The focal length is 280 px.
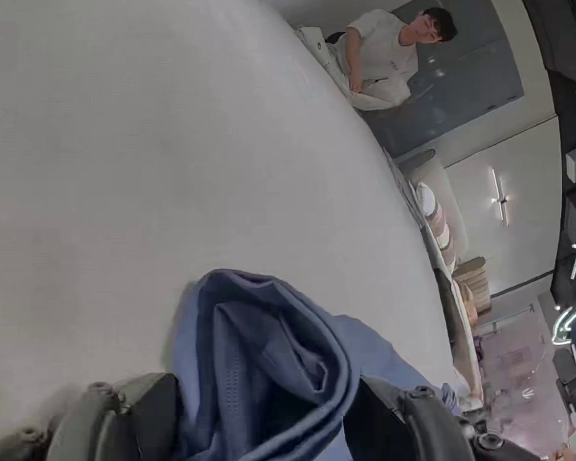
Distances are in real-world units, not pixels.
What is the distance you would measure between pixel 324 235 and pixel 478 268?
15.834 ft

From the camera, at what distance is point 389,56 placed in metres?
1.236

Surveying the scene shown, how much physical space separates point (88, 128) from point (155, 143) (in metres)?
0.042

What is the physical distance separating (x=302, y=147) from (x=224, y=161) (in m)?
0.171

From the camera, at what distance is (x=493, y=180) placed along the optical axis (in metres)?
3.020

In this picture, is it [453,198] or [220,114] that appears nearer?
[220,114]

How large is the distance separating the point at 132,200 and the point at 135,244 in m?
0.023

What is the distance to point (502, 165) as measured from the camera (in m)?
2.841

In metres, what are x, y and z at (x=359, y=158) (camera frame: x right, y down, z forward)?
(0.169, -0.172, 0.636)

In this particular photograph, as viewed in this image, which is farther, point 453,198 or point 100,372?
point 453,198

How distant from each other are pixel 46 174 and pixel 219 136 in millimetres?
133

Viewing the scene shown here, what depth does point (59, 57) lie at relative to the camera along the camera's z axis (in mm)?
104

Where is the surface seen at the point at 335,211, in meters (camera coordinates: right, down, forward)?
(0.059, -0.024, 0.343)

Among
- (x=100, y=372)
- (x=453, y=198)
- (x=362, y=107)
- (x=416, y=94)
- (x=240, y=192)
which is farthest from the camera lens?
(x=453, y=198)

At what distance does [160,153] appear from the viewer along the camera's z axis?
0.146 meters

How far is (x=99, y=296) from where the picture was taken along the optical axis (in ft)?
0.296

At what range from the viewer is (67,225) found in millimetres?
88

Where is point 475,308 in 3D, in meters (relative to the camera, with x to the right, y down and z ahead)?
(3.781, 1.437, 4.627)

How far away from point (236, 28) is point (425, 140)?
3077mm

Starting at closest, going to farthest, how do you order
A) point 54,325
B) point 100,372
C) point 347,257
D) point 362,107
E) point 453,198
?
point 54,325 < point 100,372 < point 347,257 < point 362,107 < point 453,198

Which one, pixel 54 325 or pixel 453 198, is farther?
pixel 453 198

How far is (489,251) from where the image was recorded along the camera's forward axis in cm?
389.2

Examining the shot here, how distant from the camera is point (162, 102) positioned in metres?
0.165
